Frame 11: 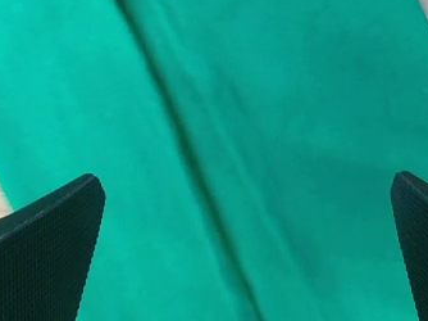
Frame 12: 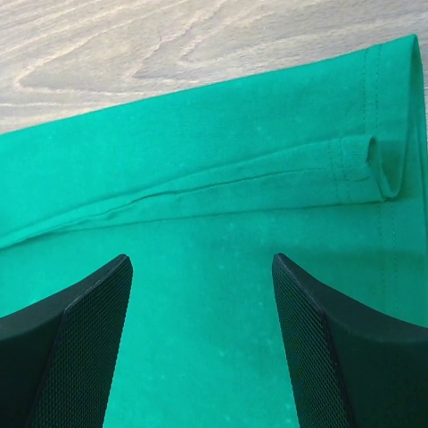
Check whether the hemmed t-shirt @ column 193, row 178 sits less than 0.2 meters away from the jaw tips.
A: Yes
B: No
A: Yes

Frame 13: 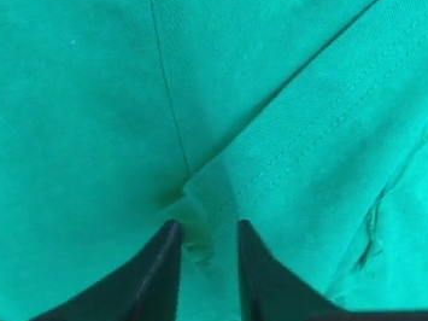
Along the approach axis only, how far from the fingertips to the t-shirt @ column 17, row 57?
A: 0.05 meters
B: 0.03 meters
B: 0.03 meters

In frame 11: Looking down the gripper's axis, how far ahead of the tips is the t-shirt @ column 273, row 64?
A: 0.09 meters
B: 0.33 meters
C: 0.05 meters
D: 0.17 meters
A: 0.09 meters

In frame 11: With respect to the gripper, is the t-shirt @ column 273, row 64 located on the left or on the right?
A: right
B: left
A: right

